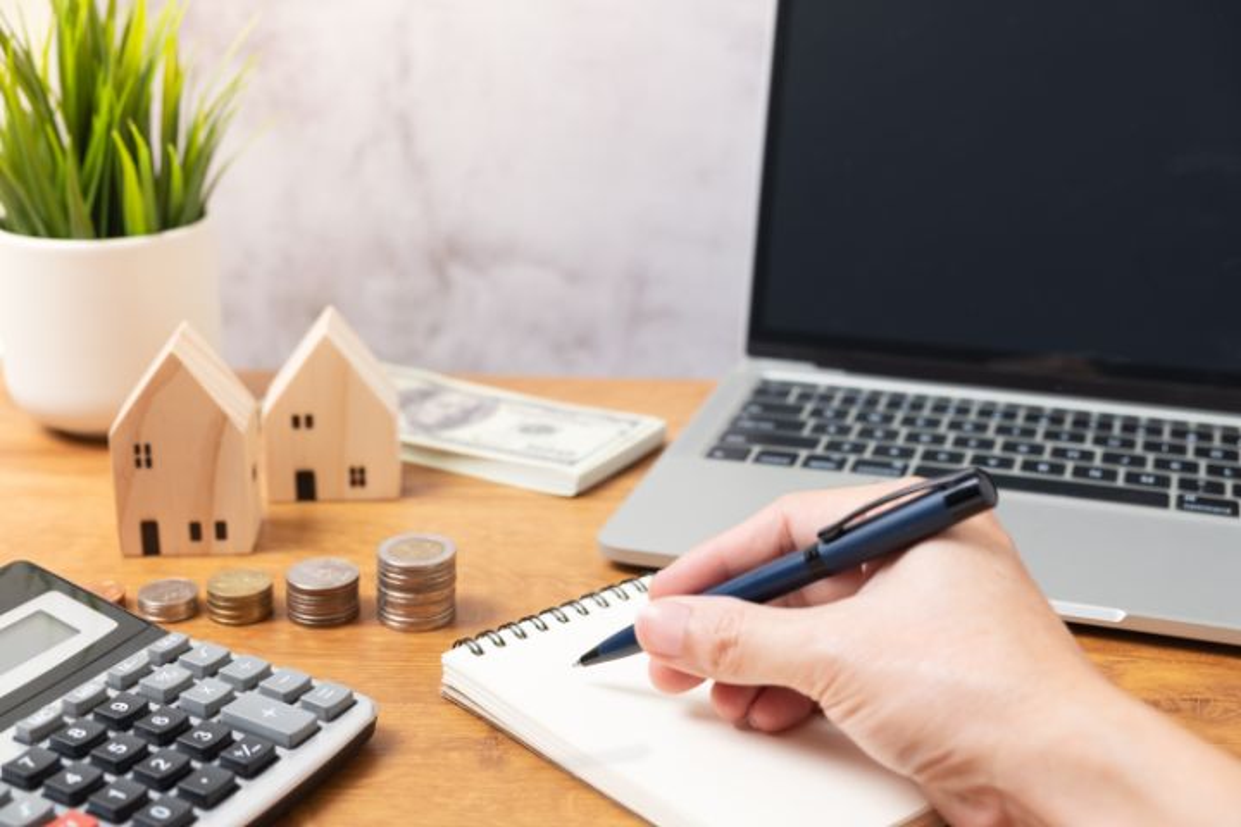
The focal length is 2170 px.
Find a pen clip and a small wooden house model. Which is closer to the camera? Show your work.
Pen clip: at (891, 498), depth: about 60.6 cm
Small wooden house model: at (187, 457), depth: about 70.7 cm
Comparison: 60.6 < 70.7
Answer: pen clip
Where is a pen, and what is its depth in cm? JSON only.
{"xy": [843, 545], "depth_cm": 60.3}
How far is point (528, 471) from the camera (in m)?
0.785
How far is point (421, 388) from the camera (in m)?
0.864
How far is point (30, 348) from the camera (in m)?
0.781
